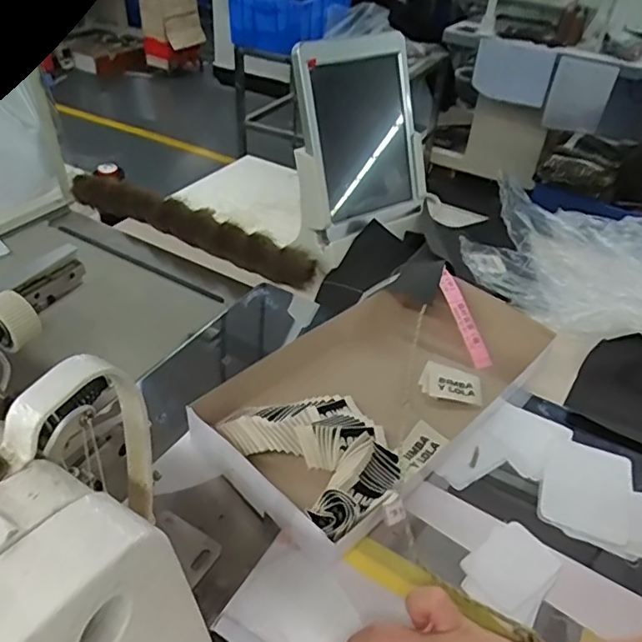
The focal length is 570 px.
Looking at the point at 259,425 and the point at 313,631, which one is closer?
the point at 313,631

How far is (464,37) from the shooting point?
6.837 ft

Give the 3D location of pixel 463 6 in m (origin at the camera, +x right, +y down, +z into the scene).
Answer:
(0.541, -1.198, 2.188)

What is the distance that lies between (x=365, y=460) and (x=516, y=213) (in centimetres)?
38.4

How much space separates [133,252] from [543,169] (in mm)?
1754

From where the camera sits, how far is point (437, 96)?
7.411 ft

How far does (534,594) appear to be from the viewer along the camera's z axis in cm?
38.0

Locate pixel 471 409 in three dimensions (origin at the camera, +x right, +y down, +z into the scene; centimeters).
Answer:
(13.1, 7.7, 49.9)

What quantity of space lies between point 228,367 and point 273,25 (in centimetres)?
187.0

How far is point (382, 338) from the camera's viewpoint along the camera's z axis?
21.39 inches

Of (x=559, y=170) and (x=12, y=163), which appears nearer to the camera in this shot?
(x=12, y=163)

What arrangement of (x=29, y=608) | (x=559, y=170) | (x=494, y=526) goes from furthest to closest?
(x=559, y=170) → (x=494, y=526) → (x=29, y=608)

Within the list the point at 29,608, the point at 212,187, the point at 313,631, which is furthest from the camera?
the point at 212,187

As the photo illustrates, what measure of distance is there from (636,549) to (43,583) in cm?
41.9

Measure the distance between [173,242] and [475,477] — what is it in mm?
448

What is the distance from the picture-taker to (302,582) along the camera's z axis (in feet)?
1.233

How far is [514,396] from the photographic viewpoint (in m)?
0.519

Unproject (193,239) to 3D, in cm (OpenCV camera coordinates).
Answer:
(-15.3, -9.7, 68.8)

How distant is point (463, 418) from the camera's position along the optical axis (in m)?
0.489

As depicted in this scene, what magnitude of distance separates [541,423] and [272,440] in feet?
0.769

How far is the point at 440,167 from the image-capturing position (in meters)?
2.527

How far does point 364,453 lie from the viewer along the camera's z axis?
43.3 cm

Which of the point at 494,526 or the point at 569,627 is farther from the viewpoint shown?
the point at 494,526
